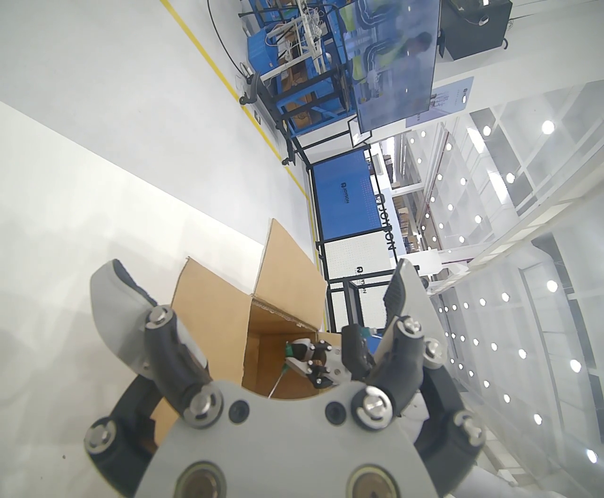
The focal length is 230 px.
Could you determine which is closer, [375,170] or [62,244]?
[62,244]

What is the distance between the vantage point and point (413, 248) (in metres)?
5.283

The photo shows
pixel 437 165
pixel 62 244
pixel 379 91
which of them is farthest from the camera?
pixel 437 165

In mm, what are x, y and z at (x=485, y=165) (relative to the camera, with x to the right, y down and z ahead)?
(3420, -1523, 3728)

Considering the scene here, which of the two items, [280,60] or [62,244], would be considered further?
[280,60]

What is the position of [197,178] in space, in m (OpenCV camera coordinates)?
(-0.568, -0.469, 1.401)

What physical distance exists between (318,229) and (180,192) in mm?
2539

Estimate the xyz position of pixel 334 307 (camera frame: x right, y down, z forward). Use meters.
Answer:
(0.648, 0.766, 3.188)

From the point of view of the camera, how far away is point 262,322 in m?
0.452

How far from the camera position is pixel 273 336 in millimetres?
572

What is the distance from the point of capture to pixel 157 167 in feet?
3.751

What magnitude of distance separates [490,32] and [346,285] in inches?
134.57

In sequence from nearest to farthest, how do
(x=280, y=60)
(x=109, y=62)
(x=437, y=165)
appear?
1. (x=109, y=62)
2. (x=280, y=60)
3. (x=437, y=165)

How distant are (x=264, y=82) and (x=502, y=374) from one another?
6.605 metres

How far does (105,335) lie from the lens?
7.7 centimetres

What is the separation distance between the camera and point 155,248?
35.0 cm

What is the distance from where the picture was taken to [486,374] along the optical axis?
464.6cm

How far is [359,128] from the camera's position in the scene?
104.16 inches

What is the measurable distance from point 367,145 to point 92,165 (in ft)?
12.754

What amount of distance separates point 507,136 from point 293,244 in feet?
15.507

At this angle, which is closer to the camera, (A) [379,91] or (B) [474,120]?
(A) [379,91]

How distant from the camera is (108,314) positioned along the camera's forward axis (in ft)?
0.257

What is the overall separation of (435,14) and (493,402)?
21.817 feet
